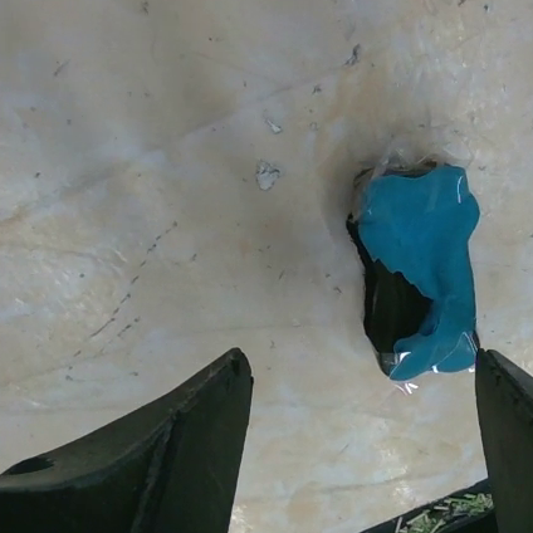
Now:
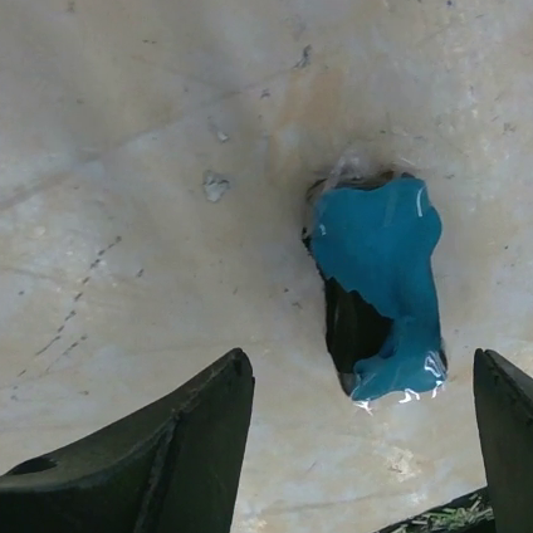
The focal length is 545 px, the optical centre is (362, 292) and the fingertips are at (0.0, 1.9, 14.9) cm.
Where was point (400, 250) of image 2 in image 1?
[441, 234]
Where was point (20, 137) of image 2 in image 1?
[91, 128]
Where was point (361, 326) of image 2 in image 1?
[402, 306]
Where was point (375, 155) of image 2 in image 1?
[417, 146]
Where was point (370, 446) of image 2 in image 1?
[400, 429]
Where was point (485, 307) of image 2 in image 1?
[511, 293]
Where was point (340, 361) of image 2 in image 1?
[379, 341]
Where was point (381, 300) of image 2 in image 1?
[422, 281]
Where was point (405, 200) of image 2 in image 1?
[447, 187]
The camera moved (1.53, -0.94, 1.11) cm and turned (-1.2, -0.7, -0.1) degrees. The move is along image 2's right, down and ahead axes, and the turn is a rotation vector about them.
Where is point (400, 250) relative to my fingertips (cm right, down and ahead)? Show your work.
Match in image 1: (441, 234)
Lens distortion: small
Without the rotation = (441, 234) rotated by (1.2, 0.7, 0.1) degrees = (448, 222)
Disparity in x = 448 - 400 = 48 px
Pixels from centre = 448 - 362 = 86 px
Depth = (focal length * move right - pixels from centre * move ahead) / disparity = (545 * 1.53 - 86 * 1.11) / 48 = (833.85 - 95.46) / 48 = 738.39 / 48 = 15.4 cm
Right of the camera = (x - centre x) * depth / focal length = (400 - 362) * 15.4 / 545 = 1.1 cm
Down from the camera = (y - centre y) * depth / focal length = (250 - 292) * 15.4 / 545 = -1.2 cm
Offset = (right, down, depth) - fingertips = (1.1, -1.2, 15.4) - (0.0, 1.9, 14.9) = (1.1, -3.1, 0.5) cm
Between the fingers? no
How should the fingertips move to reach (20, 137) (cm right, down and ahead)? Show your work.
Match in image 1: (91, 128)
Lens distortion: small
Without the rotation = (91, 128) rotated by (1.2, 0.7, 0.1) degrees = (98, 116)
Disparity in x = 98 - 20 = 78 px
Pixels from centre = 98 - 362 = -264 px
Depth = (focal length * move right - pixels from centre * move ahead) / disparity = (545 * 1.53 - (-264) * 1.11) / 78 = (833.85 - (-293.04)) / 78 = 1126.89 / 78 = 14.4 cm
Right of the camera = (x - centre x) * depth / focal length = (20 - 362) * 14.4 / 545 = -9.0 cm
Down from the camera = (y - centre y) * depth / focal length = (137 - 292) * 14.4 / 545 = -4.1 cm
Offset = (right, down, depth) - fingertips = (-9.0, -4.1, 14.4) - (0.0, 1.9, 14.9) = (-9.0, -6.0, -0.5) cm
Between the fingers? no
